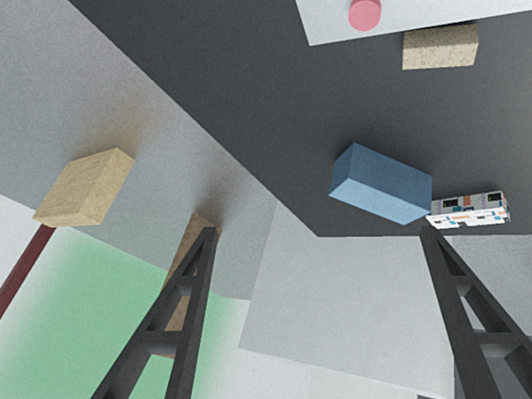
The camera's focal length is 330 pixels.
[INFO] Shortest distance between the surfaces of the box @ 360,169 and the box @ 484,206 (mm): 38 millimeters
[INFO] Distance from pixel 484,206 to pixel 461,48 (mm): 249 millimeters
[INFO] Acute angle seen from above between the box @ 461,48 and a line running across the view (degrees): 19°
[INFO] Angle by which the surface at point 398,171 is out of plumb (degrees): 0°
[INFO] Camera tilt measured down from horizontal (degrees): 26°
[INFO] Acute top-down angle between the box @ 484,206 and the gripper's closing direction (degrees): 39°
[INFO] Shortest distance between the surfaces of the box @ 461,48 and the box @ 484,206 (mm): 227 millimeters
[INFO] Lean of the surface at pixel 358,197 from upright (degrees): 90°
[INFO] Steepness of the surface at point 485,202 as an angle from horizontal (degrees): 90°
